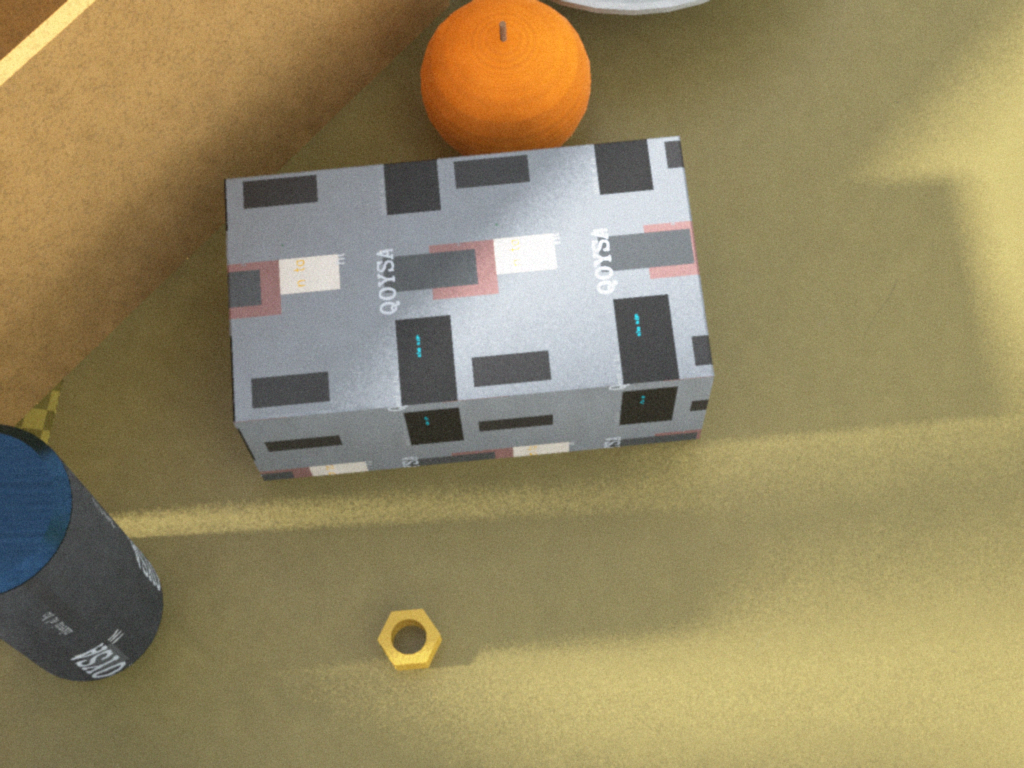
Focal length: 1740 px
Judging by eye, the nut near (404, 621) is 24.3in from the camera.
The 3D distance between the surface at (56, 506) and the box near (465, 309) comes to 6.3in.
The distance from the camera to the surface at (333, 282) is 23.6in.
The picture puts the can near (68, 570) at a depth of 20.4in.
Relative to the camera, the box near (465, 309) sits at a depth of 23.4in.
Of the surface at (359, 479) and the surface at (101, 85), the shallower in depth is the surface at (101, 85).
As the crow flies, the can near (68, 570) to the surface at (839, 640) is 10.7in.
